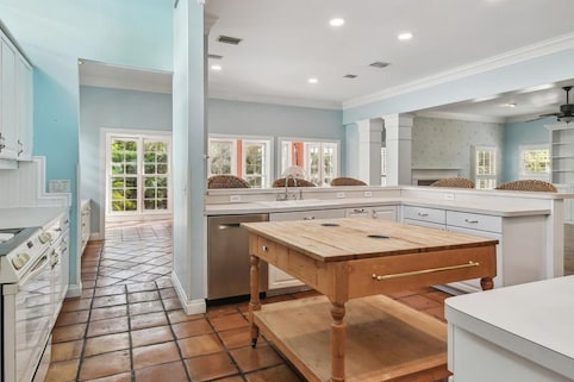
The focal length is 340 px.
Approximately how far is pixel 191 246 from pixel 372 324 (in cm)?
153

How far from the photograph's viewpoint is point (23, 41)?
297 centimetres

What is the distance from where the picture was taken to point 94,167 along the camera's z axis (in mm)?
6005

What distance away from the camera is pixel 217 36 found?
12.8 ft

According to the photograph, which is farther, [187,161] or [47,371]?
[187,161]

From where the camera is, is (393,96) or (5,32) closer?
(5,32)

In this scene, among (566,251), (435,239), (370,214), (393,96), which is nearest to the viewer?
(435,239)

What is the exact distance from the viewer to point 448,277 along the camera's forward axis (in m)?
1.76

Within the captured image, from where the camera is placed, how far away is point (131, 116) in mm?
6323

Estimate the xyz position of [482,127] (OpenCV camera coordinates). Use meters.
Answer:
(5.21, -1.72, 9.45)

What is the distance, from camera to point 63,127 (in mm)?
3123

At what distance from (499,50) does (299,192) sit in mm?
3124

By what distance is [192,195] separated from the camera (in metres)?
2.86

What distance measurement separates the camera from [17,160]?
105 inches

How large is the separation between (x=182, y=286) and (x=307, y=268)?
177 centimetres

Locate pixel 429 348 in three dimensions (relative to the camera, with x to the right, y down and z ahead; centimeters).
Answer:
(77, 85, 199)

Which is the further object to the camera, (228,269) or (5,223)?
(228,269)

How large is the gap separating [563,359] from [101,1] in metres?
4.14

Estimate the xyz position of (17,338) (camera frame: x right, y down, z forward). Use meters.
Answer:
(-1.15, 0.62, 1.44)

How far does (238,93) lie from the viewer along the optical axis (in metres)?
6.95

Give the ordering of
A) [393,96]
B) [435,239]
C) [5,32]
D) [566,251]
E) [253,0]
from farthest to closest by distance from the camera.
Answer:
[393,96] > [566,251] > [253,0] > [5,32] > [435,239]

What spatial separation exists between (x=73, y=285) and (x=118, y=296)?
1.45 ft

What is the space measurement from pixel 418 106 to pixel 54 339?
19.1 feet
